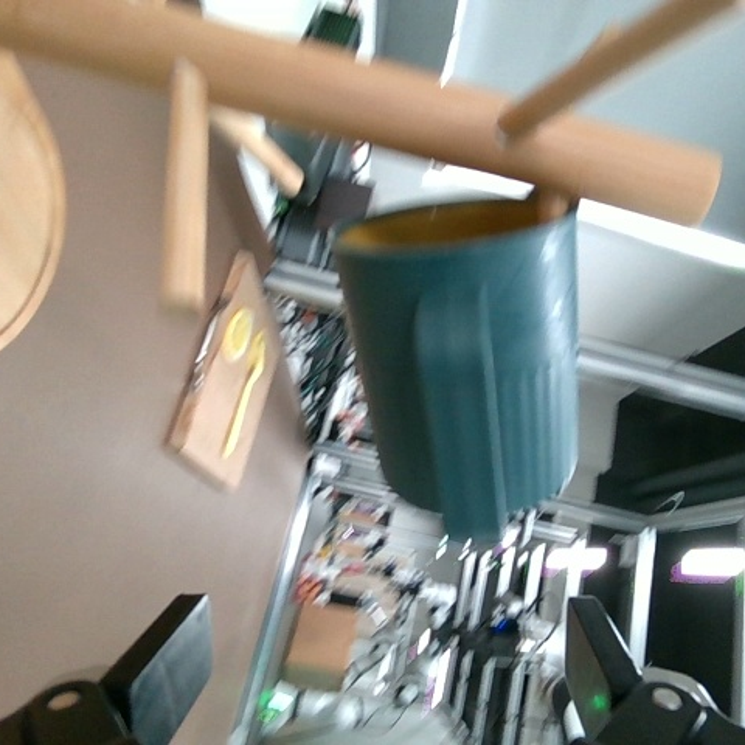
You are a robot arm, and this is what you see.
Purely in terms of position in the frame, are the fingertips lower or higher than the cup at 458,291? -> Lower
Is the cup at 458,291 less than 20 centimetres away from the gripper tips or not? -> Yep
